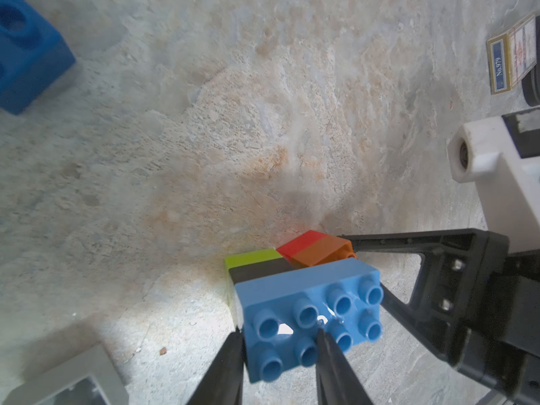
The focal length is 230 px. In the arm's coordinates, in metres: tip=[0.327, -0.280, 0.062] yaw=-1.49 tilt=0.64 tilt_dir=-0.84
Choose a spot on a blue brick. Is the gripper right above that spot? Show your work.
Blue brick: at (20, 55)
Spot straight below the gripper: (282, 341)
Offset right in the image ≈ -0.078 m
Offset up in the image ≈ 0.100 m
Image right, in the arm's axes = (cos(yaw), sin(yaw)) = (cos(-1.49), sin(-1.49)) = (0.081, -0.997)
Image up, in the arm's axes = (-sin(yaw), cos(yaw)) = (0.997, 0.081)
Move = offset right × image right + offset up × image up = -0.078 × (0.081, -0.997) + 0.100 × (0.997, 0.081) = (0.093, 0.086) m
Target = tip + move = (0.327, -0.280) + (0.093, 0.086) = (0.420, -0.194) m
Length of the move = √(0.093² + 0.086²) = 0.127 m
Lined up (within 0.02 m)? 0.127 ≥ 0.02, so no
